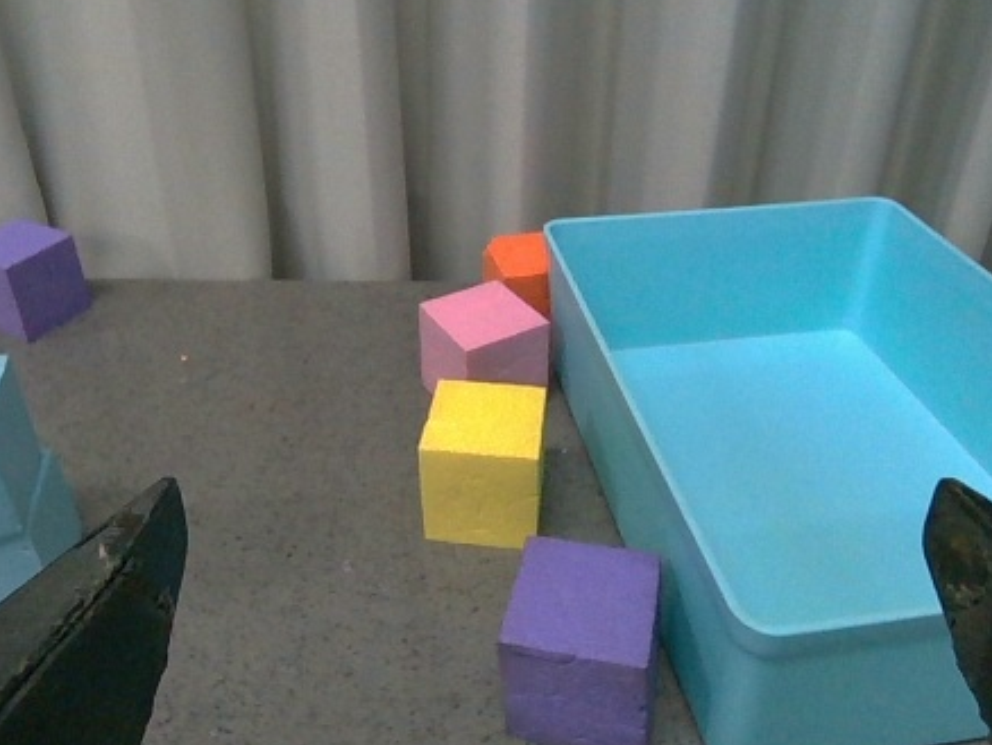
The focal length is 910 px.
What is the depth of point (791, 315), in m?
0.631
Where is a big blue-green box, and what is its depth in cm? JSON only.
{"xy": [782, 370], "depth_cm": 60.2}
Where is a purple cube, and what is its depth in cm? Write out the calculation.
Location: (580, 628)
Edges: (499, 639), (658, 657)
Apparent span = √((658 - 499)² + (657 - 639)²) = 160 px
True span ≈ 6.1 cm
Depth = focal length · true span / apparent span = 910 · 6.1 / 160 = 34.7 cm
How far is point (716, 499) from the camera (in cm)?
49.5
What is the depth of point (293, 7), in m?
0.632
